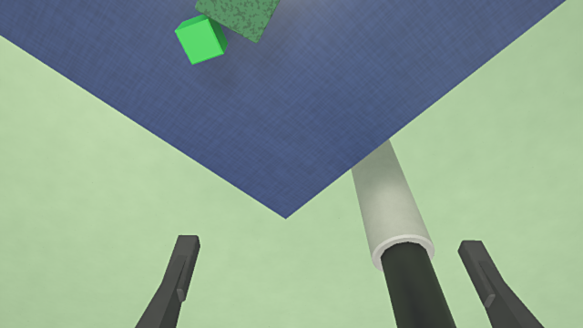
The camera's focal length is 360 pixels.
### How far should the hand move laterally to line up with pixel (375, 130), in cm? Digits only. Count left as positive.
-8.0

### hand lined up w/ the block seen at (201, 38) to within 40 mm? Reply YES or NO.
NO

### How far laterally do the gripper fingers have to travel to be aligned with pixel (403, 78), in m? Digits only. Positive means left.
-0.100

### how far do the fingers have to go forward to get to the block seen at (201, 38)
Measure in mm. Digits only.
226

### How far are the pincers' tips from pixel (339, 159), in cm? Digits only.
30.3

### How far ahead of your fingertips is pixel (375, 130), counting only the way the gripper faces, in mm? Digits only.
263

